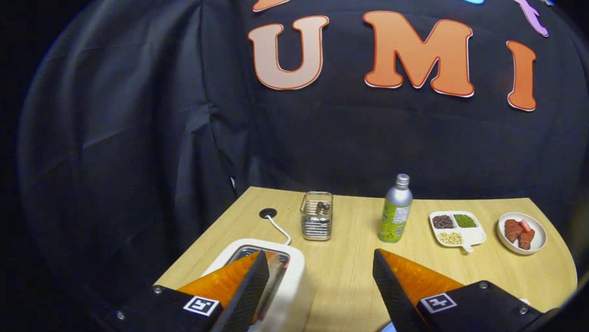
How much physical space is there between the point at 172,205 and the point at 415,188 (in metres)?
0.99

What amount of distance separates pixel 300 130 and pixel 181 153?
20.46 inches

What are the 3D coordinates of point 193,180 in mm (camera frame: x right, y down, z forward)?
(-451, 69, 860)

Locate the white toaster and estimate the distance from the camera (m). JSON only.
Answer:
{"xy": [289, 302], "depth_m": 0.194}

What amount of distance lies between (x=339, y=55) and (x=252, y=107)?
45.1cm

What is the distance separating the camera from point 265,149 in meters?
0.96

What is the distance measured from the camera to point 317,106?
0.73m

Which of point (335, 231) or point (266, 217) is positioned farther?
point (266, 217)

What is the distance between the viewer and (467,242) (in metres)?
0.38

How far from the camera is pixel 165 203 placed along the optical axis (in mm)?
748

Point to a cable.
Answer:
(279, 228)

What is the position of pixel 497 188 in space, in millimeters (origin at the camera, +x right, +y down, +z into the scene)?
(801, 102, 538)

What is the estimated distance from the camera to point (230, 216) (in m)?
0.64

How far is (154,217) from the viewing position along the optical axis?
0.69 meters

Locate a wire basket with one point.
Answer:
(315,216)

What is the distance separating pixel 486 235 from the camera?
386 mm

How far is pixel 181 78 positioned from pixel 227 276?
90.1cm

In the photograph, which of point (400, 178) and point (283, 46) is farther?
point (283, 46)

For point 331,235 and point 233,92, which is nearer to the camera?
point 331,235

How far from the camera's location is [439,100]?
53.4cm
